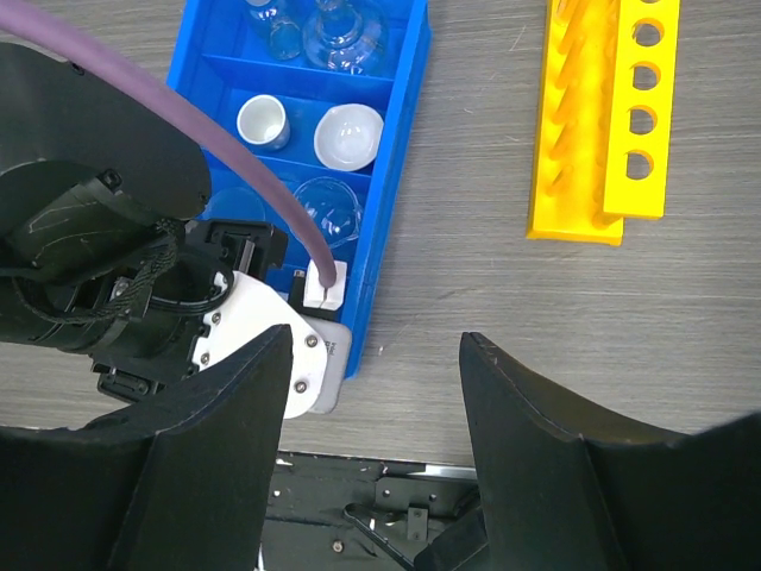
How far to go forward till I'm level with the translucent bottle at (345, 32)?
roughly 31.7 cm

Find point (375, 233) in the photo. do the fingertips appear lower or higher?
lower

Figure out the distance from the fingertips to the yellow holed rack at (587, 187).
roughly 31.7 cm

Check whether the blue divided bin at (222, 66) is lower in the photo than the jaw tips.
no

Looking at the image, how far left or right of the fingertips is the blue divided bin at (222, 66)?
left: 14.0 cm

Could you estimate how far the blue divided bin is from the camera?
roughly 40.9 cm

